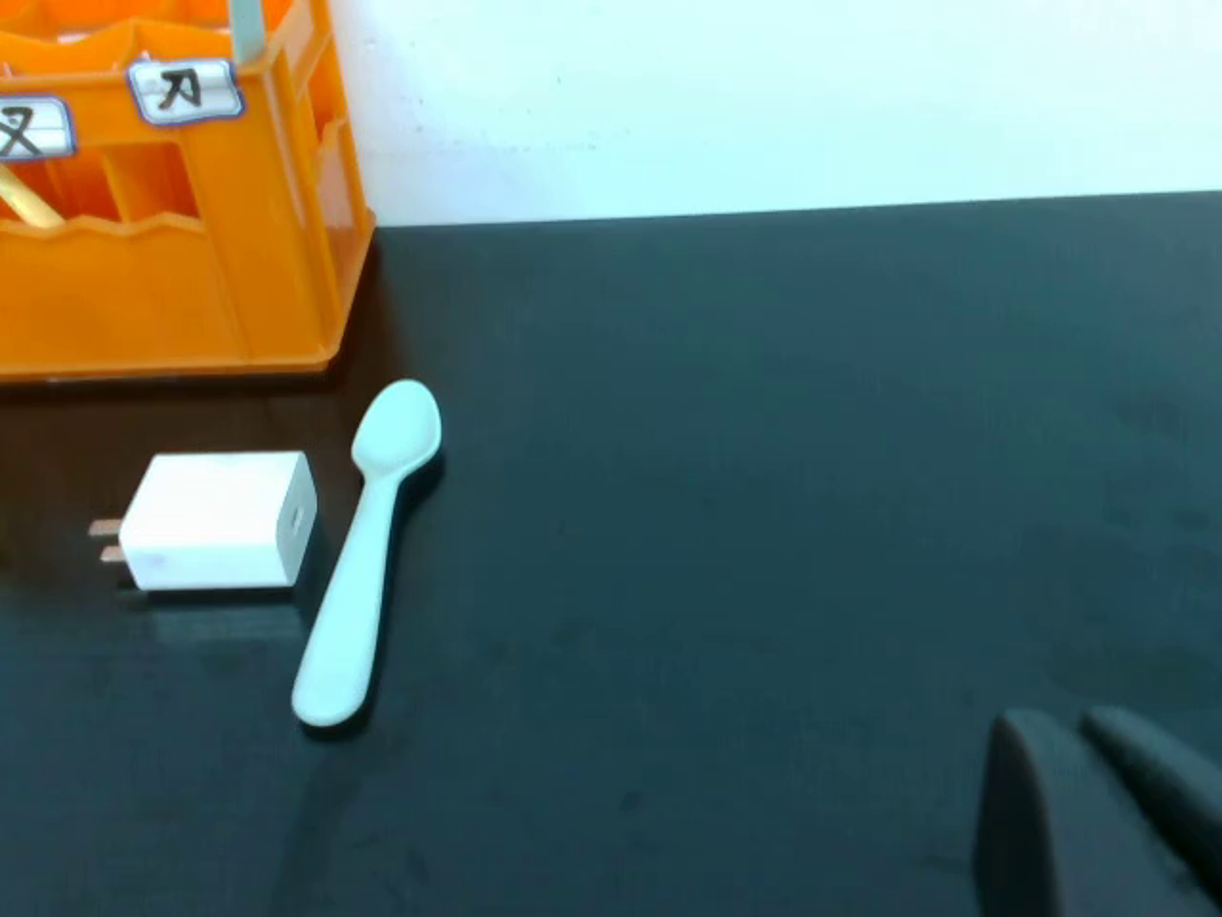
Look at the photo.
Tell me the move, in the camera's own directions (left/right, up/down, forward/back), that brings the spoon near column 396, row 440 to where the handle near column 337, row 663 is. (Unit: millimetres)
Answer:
left by 3 mm, down by 75 mm, back by 88 mm
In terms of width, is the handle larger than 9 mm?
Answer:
yes
